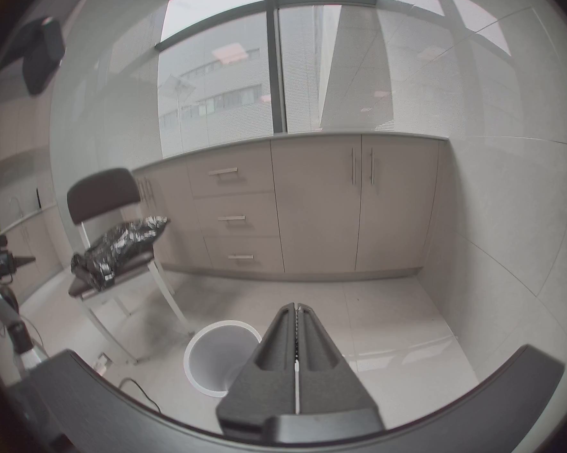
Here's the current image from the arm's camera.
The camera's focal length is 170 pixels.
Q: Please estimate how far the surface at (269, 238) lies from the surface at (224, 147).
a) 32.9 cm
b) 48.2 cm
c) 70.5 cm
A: b)
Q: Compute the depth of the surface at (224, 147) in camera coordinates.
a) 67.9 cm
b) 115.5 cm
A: a)
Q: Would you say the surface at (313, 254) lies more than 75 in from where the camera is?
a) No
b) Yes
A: a)
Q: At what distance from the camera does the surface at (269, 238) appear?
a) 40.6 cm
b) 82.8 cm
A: b)
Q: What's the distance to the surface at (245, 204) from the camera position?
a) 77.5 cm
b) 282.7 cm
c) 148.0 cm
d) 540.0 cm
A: a)
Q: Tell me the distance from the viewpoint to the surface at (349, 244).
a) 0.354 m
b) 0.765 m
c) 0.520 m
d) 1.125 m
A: b)
